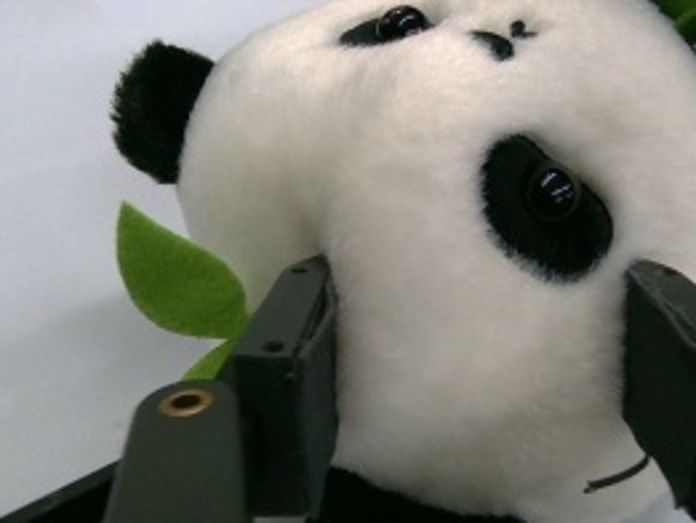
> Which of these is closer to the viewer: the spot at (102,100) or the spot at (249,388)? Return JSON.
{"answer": "spot at (249,388)"}
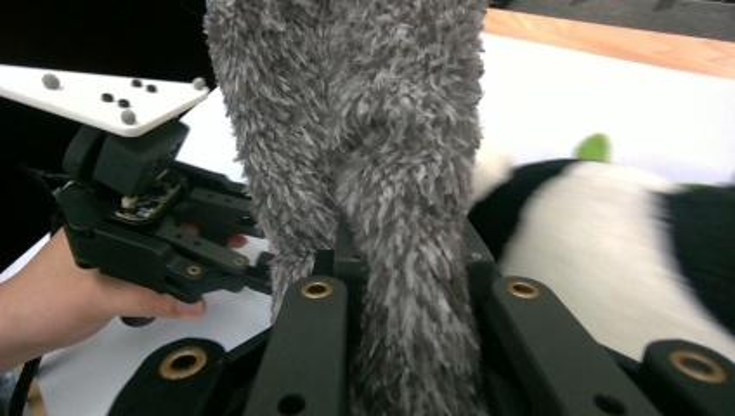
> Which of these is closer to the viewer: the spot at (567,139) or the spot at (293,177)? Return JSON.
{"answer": "spot at (293,177)"}
